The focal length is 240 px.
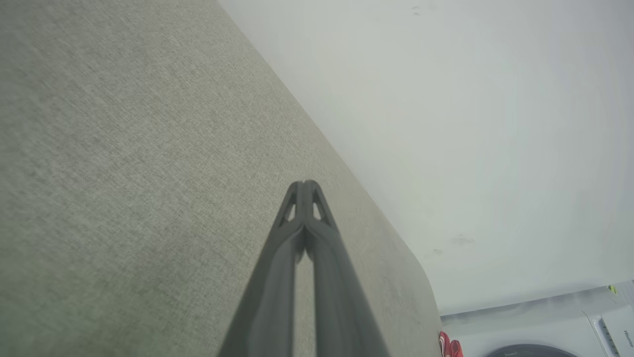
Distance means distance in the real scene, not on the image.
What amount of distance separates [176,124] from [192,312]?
0.133 meters

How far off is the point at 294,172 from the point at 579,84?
0.661m

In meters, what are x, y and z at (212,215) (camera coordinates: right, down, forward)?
(-0.079, 0.033, 0.180)

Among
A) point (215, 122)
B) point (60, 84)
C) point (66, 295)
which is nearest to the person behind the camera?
point (66, 295)

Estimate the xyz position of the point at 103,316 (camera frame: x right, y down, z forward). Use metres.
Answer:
(-0.108, 0.074, 0.115)

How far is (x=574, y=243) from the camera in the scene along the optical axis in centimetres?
76.3

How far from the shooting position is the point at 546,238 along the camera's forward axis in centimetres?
77.1

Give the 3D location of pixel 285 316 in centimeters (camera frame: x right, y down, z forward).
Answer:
(-0.8, 3.5, 5.7)

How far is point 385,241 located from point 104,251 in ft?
1.286

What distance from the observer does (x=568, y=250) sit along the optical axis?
0.786 m

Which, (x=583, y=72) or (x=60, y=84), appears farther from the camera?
(x=583, y=72)

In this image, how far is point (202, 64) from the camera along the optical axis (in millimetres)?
237

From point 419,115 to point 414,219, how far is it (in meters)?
0.377

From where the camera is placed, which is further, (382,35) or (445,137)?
(445,137)

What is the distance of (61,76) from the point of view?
0.441ft

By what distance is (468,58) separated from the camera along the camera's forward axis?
50.5 centimetres

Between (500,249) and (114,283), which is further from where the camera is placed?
(500,249)

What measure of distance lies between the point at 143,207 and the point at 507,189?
0.849m

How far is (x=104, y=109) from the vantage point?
0.484 feet

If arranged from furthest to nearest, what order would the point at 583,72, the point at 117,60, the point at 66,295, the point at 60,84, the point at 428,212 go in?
the point at 428,212, the point at 583,72, the point at 117,60, the point at 60,84, the point at 66,295

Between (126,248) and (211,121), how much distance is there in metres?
0.122

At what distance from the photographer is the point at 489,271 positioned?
0.918 meters

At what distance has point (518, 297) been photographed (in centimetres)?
98.4
